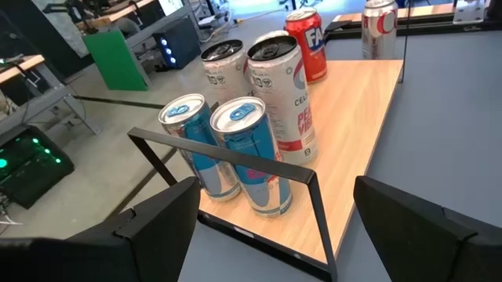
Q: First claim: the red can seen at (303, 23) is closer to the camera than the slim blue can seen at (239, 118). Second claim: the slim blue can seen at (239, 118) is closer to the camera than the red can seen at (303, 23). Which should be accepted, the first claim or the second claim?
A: the second claim
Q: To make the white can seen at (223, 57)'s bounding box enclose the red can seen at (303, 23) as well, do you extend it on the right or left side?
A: right
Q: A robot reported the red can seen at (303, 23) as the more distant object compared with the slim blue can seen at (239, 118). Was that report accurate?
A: yes
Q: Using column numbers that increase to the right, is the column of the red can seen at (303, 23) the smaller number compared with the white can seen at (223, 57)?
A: no
